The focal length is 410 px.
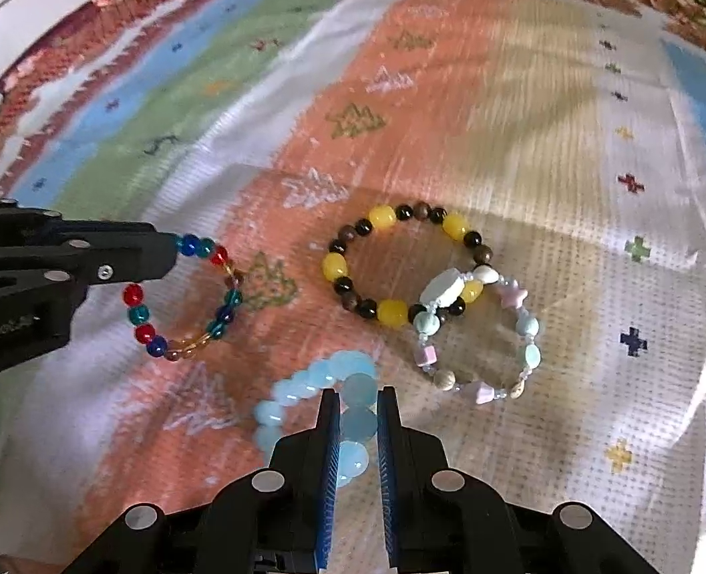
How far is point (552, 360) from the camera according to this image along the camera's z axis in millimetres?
172

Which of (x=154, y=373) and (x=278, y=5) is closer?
(x=154, y=373)

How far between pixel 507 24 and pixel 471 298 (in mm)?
333

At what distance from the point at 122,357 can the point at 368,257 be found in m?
0.144

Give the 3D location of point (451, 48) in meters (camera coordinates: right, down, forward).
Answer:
(0.087, -0.217, 0.319)

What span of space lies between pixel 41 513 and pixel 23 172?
0.351 metres

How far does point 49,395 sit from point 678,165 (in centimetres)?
44.7

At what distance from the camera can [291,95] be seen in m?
0.302

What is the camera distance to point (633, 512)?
0.128 metres

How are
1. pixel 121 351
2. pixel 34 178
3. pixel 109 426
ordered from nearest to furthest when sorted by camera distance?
pixel 109 426 < pixel 121 351 < pixel 34 178

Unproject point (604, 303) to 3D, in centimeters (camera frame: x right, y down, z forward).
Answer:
(12.8, 0.7, 18.1)

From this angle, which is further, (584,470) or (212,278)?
(212,278)

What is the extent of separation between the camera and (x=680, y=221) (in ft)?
0.649

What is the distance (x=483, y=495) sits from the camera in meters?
0.068

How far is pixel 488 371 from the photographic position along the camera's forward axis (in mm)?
175

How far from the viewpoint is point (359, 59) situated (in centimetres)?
32.2

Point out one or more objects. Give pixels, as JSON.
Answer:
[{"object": "pastel charm bracelet", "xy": [476, 347]}, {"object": "hanging ring", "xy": [183, 296]}, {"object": "yellow-and-dark bead bracelet", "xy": [400, 263]}, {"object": "pale blue bead bracelet", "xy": [321, 381]}]

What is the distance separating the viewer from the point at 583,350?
0.171m
